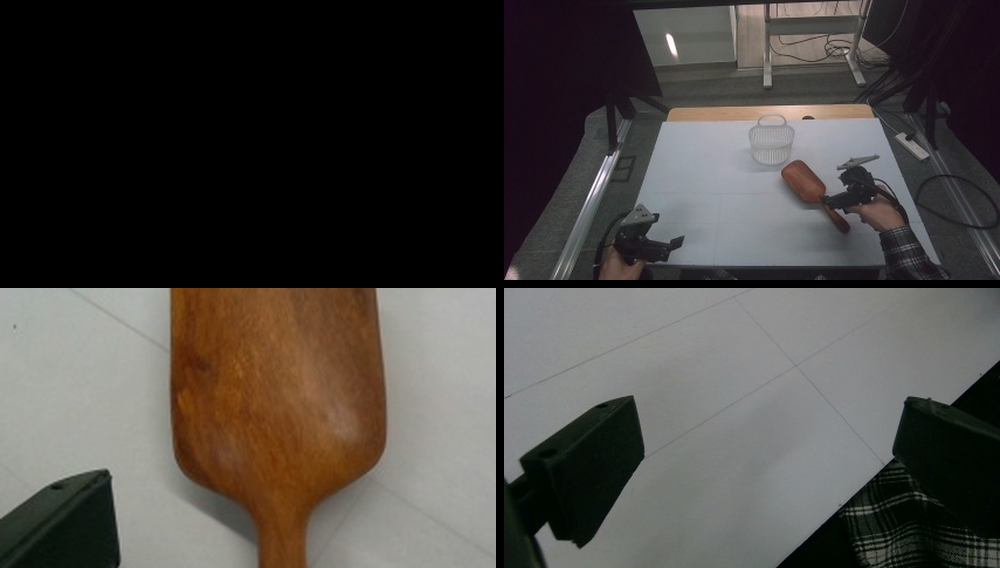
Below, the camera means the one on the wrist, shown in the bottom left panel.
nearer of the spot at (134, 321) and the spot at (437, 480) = the spot at (437, 480)
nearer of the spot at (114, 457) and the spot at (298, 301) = the spot at (298, 301)
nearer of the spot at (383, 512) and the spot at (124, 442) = the spot at (383, 512)
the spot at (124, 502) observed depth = 7.7 inches
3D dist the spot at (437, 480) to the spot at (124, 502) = 5.5 inches
